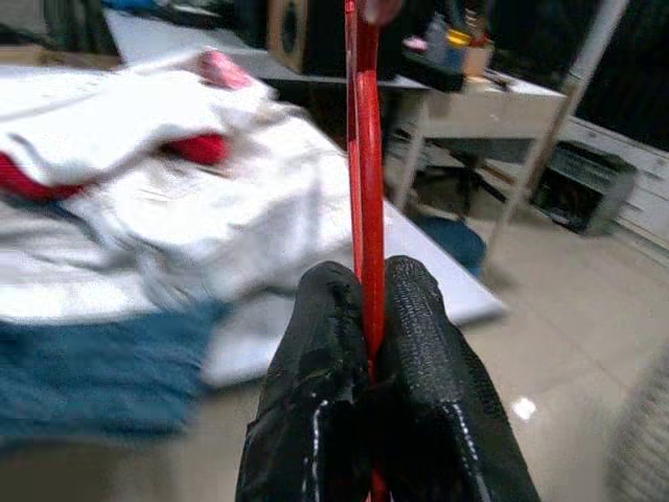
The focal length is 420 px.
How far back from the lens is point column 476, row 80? About 45.5 inches.
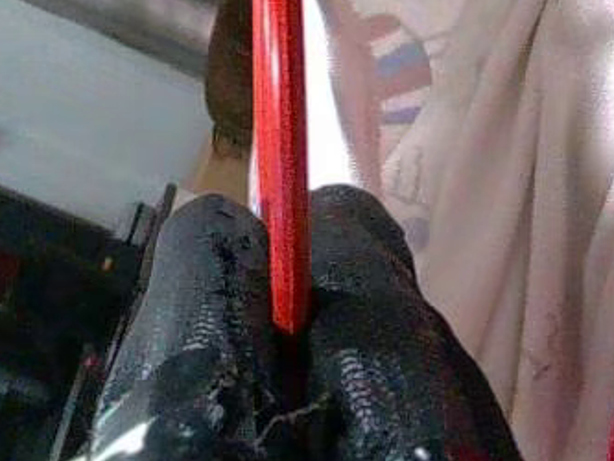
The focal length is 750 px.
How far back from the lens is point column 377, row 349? About 2.6 inches.
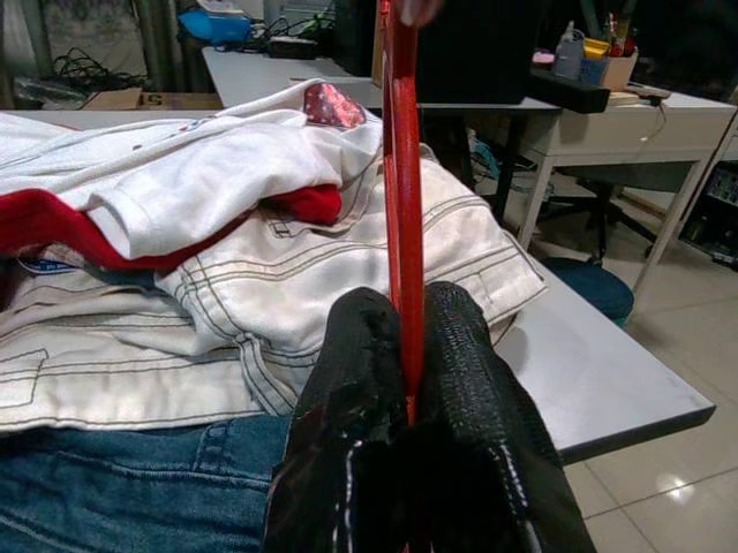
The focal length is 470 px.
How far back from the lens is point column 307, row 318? About 7.5 inches.
